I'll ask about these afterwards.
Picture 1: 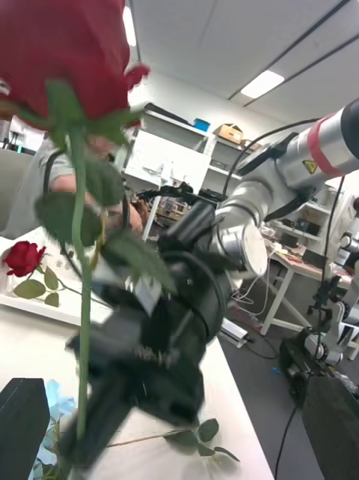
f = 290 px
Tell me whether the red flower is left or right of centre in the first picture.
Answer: Left
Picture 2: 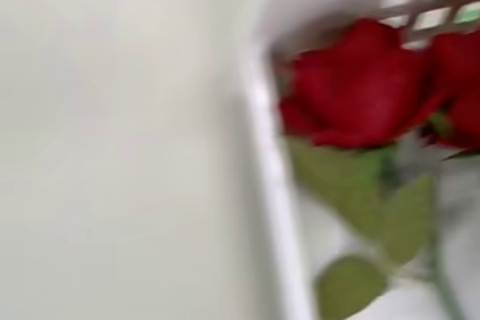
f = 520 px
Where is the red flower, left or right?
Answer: Right
